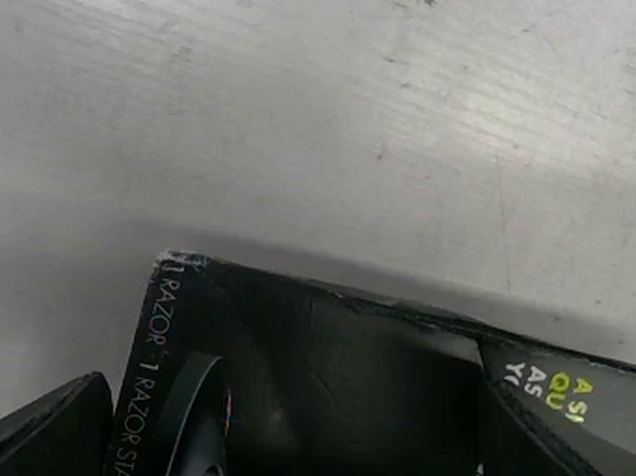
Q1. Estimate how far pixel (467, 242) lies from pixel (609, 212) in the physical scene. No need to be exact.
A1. Roughly 2 in in a straight line.

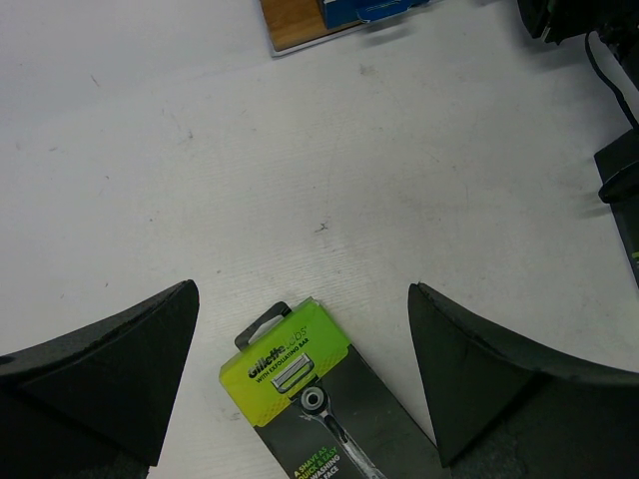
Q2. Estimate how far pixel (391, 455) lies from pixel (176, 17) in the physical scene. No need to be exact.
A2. Roughly 19 in in a straight line.

